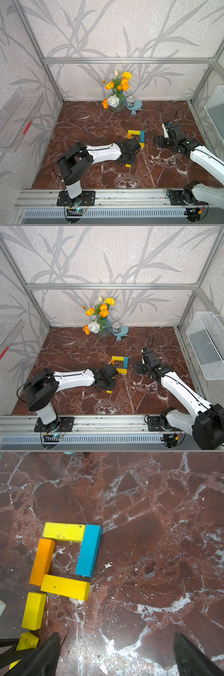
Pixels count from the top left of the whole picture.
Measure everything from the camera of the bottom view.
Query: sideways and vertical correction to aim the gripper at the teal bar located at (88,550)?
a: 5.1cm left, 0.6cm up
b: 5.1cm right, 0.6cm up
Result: a
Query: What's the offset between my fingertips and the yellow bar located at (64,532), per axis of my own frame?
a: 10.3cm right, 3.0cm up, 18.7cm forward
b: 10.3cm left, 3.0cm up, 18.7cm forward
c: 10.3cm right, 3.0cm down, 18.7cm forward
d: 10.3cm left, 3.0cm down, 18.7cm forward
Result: b
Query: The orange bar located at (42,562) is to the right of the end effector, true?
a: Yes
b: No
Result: b
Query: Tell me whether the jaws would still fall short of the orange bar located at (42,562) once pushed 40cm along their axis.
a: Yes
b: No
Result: b
